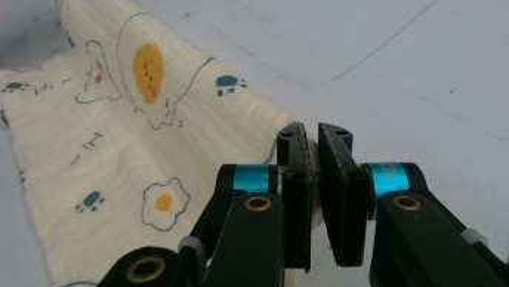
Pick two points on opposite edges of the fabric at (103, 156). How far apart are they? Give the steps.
Actual size: about 13.6 cm
Edge pixels: (42, 240), (187, 42)
Size in the image = sqrt((187 - 42)^2 + (240 - 42)^2) = 245 px
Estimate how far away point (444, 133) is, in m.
0.159
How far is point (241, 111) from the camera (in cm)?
12.0
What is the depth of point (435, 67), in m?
0.186
